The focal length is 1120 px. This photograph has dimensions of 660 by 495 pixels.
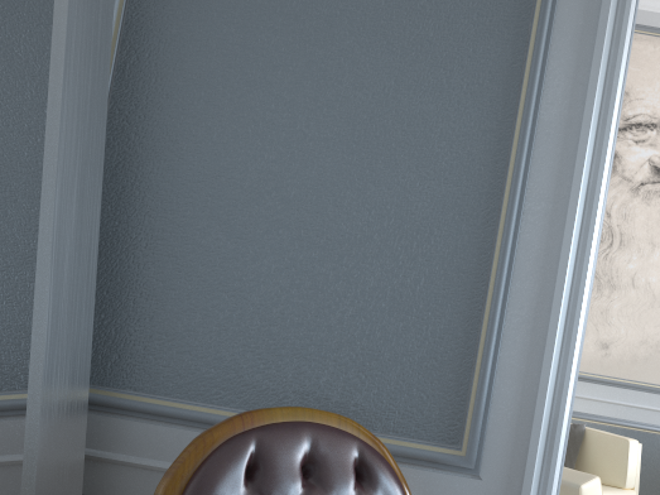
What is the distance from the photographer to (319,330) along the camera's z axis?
6.70ft

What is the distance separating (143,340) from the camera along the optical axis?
208 centimetres

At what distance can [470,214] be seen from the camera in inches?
79.8

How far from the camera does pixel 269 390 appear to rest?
2.05 meters

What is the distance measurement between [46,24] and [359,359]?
779 mm

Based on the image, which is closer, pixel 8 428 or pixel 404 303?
pixel 8 428

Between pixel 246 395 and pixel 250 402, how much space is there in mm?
13

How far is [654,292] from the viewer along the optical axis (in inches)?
218

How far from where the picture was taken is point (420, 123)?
204 centimetres

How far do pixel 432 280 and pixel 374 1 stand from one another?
1.72ft

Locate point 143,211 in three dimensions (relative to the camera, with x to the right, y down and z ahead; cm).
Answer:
(-34, -7, 208)

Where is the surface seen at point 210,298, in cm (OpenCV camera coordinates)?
(-22, 9, 207)

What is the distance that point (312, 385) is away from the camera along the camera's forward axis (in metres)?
2.04

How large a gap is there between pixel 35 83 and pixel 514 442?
1.01 metres

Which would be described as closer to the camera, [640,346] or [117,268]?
[117,268]

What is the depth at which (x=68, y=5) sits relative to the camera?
1.80m

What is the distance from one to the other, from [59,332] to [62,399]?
112mm

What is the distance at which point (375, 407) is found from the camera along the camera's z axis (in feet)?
6.66

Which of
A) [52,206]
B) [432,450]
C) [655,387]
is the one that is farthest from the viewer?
[655,387]

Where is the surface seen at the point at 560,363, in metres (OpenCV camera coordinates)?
(0.42, 0.21, 2.01)

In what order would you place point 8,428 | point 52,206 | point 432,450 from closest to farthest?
point 8,428 < point 52,206 < point 432,450

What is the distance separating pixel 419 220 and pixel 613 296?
3.76 meters

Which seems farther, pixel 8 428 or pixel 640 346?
pixel 640 346
